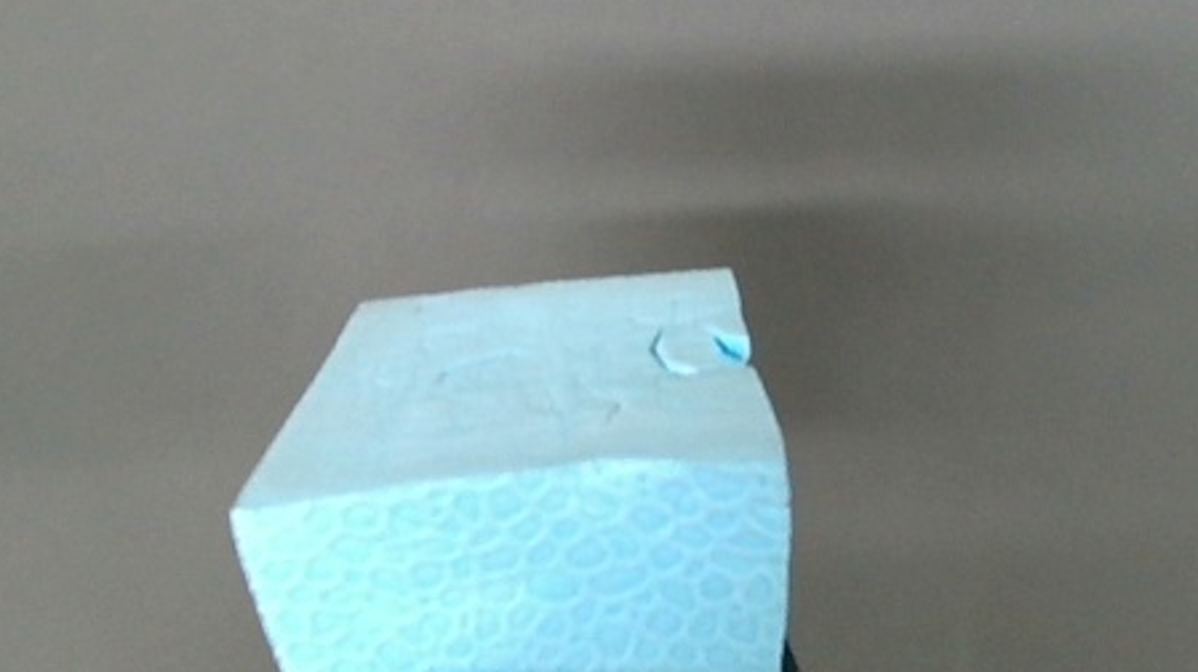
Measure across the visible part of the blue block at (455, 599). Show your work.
Actual span ≈ 5.8 cm
Endpoints: (262, 617), (786, 570)
Span in the image = √((786 − 262)² + (617 − 570)²) = 526 px
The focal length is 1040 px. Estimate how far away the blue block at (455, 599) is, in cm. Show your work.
Distance = focal length × actual span / span in the image = 1040 × 5.8 / 526 = 11.5 cm
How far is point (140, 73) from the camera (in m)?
0.302
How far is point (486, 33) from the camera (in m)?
0.300
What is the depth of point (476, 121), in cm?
30.9
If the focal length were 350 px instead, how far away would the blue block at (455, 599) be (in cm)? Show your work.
Distance = focal length × actual span / span in the image = 350 × 5.8 / 526 = 3.9 cm
